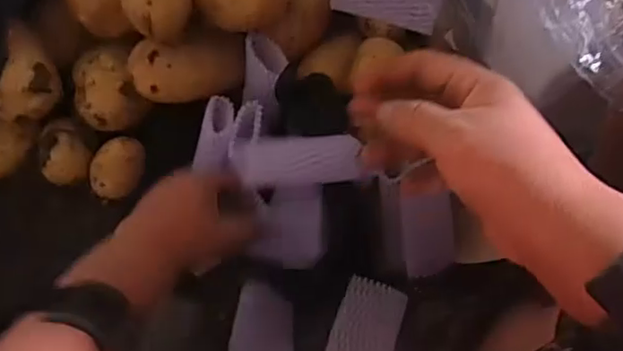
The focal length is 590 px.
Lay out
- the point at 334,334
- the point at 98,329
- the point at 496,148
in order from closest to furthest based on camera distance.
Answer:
1. the point at 496,148
2. the point at 98,329
3. the point at 334,334

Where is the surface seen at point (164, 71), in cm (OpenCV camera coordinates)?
(-13.8, -9.7, 56.1)

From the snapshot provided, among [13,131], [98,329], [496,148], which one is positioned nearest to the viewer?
[496,148]

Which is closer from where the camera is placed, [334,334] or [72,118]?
[334,334]

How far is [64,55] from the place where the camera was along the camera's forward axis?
612mm

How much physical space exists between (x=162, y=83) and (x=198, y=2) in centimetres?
8.2

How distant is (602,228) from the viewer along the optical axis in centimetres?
24.2

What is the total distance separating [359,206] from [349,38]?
175 mm

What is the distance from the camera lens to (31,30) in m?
0.582

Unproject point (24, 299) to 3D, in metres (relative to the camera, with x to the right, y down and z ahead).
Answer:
(-0.306, 0.133, 0.630)

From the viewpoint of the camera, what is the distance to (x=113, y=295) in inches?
14.44

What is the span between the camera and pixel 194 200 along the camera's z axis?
17.94 inches

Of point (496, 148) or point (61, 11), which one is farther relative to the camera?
point (61, 11)

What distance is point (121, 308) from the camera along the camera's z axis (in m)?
0.366

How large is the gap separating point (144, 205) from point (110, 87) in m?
0.184

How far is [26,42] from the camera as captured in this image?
1.894 feet

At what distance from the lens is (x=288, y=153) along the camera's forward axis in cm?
55.8

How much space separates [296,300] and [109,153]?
24.1 cm

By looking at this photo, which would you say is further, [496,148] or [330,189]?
[330,189]

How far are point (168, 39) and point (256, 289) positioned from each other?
0.844ft

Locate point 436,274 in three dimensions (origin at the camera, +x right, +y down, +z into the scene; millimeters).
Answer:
(119, 94, 553)

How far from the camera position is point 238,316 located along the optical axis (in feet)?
1.858

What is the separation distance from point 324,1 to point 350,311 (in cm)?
30.0
